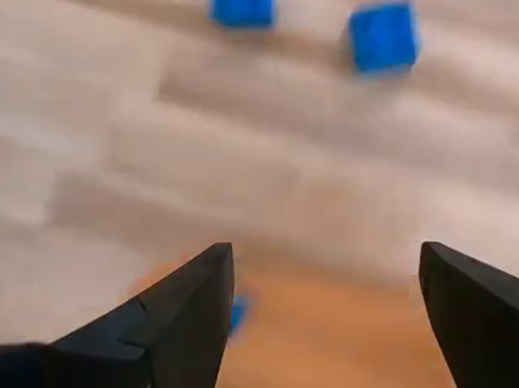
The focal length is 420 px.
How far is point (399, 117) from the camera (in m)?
0.247
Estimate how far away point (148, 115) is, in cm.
25.2
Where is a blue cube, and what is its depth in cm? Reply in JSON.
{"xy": [381, 22], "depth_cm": 22.7}
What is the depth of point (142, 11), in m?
0.252
